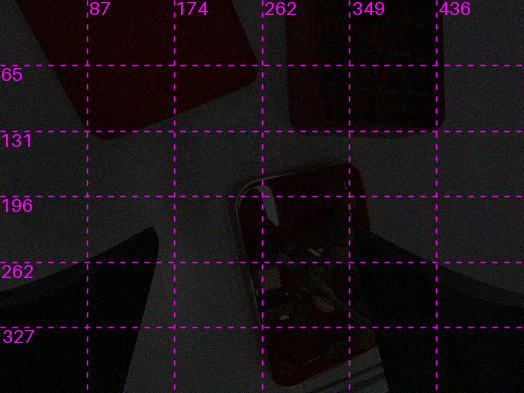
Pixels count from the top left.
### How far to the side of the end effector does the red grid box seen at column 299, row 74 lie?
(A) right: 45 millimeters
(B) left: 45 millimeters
(A)

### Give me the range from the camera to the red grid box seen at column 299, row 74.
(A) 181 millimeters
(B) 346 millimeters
(B)

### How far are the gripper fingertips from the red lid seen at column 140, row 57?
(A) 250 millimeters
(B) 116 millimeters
(A)

